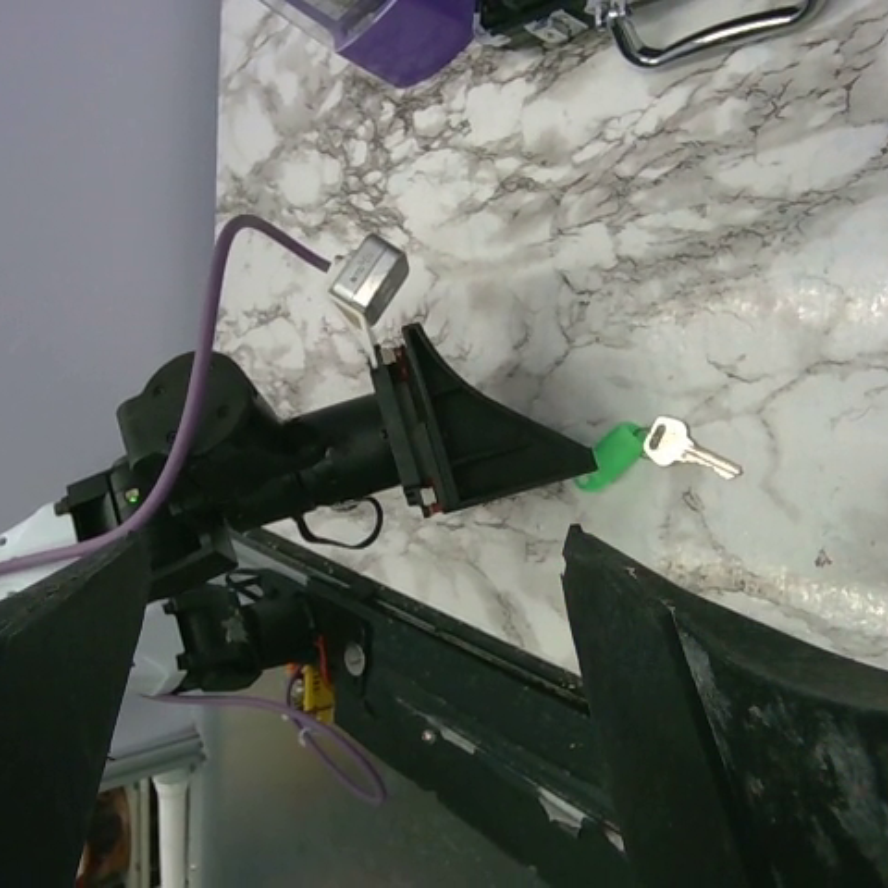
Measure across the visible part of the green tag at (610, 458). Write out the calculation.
True size ~ 4.9 cm
Edges: (581, 488), (641, 428)
Apparent size = sqrt((641 - 581)**2 + (488 - 428)**2) = 85 px
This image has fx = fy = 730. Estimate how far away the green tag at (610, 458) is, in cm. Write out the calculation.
Depth = focal length * true size / apparent size = 730 * 4.9 / 85 = 42.1 cm
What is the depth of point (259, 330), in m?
0.770
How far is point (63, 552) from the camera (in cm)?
38.6
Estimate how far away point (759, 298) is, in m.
0.354
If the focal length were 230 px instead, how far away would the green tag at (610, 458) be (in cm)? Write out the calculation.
Depth = focal length * true size / apparent size = 230 * 4.9 / 85 = 13.3 cm
